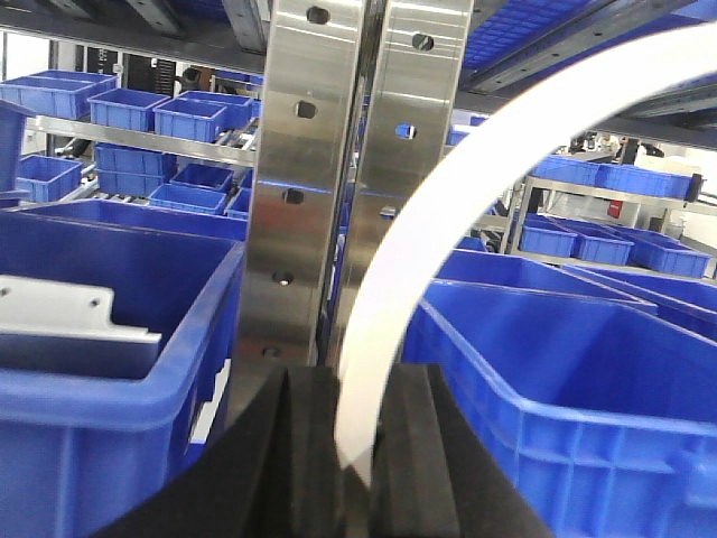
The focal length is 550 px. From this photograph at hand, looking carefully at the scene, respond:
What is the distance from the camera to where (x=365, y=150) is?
1.015 ft

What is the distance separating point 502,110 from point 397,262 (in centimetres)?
3.3

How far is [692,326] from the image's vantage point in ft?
2.830

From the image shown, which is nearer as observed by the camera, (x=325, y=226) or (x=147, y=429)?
(x=147, y=429)

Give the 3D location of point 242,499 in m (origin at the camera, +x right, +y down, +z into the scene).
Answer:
(-0.013, 0.033, 0.073)

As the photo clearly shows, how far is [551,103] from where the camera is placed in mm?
92

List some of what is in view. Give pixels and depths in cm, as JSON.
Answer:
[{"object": "white curved strip", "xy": [449, 212], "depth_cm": 9.5}, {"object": "blue bin", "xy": [559, 371], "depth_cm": 74.6}]

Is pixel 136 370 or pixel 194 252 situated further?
pixel 194 252

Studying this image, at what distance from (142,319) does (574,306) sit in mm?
549

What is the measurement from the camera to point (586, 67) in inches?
3.68

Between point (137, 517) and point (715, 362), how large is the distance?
2.100ft

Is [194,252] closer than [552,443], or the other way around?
[552,443]

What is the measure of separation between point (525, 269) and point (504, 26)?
0.540 meters

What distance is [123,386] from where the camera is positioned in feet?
0.802

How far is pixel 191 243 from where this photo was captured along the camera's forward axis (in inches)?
26.44

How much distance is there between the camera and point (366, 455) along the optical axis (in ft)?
0.296

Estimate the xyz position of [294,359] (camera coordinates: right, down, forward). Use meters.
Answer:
(-0.031, 0.071, 0.342)

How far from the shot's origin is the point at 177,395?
9.83 inches
